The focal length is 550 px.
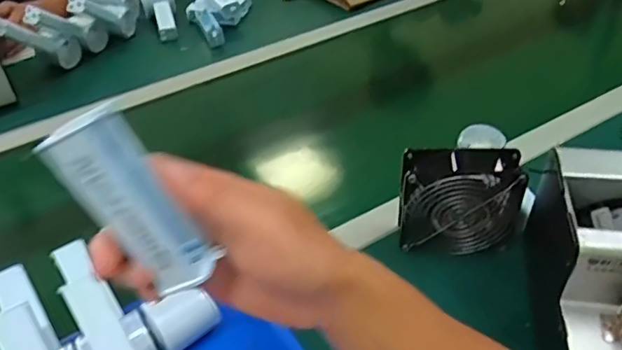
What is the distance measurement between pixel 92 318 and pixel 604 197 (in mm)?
458

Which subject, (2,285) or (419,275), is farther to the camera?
(419,275)

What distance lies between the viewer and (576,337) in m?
0.43

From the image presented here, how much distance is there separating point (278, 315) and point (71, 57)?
0.83m

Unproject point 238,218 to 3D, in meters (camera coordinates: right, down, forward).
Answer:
(-0.035, 0.021, 0.266)

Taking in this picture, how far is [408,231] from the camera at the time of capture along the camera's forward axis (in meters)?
0.59

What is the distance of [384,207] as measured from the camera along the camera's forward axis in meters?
0.63

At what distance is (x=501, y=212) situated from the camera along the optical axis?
0.56 metres

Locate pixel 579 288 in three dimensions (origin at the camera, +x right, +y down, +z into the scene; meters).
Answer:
(0.217, 0.092, 0.441)

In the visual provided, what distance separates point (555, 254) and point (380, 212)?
19.1 cm

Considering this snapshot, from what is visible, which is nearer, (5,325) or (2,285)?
(5,325)

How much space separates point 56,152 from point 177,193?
5.9 centimetres

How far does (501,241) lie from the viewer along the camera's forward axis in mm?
586

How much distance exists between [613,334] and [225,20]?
85.9 cm

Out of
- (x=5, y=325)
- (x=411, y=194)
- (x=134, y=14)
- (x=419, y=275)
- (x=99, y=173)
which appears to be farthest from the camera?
(x=134, y=14)

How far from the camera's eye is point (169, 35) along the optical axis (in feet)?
3.40

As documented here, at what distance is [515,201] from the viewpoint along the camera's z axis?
0.55 m

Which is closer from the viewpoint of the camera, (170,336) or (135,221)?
(135,221)

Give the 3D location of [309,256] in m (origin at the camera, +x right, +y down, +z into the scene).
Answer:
(-0.001, 0.041, 0.272)

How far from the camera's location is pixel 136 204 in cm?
26.8

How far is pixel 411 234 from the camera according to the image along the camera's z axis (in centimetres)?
58.8

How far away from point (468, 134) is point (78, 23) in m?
0.73

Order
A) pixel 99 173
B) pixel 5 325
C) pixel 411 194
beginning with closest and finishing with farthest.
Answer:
pixel 99 173
pixel 5 325
pixel 411 194
